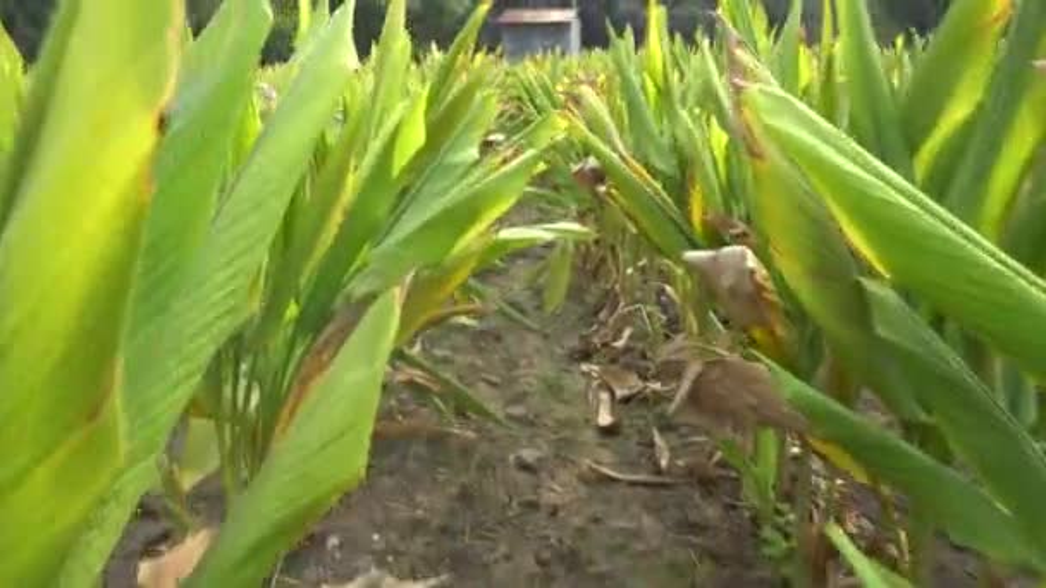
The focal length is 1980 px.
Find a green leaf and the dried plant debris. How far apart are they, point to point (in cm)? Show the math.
Green leaf: pixel (823, 275), depth: about 192.0 cm
Dried plant debris: pixel (733, 396), depth: about 192.6 cm
Difference across the image: about 14.6 cm
Depth difference = 192.6 - 192.0 = 0.6 cm
Total distance = sqrt(difference across the image^2 + depth difference^2) = sqrt(14.6^2 + 0.6^2) = 14.6 cm
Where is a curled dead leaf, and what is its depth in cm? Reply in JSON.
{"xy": [319, 360], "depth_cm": 207.0}
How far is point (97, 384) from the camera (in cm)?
119.6
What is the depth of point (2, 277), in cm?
118.2
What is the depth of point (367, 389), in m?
1.35
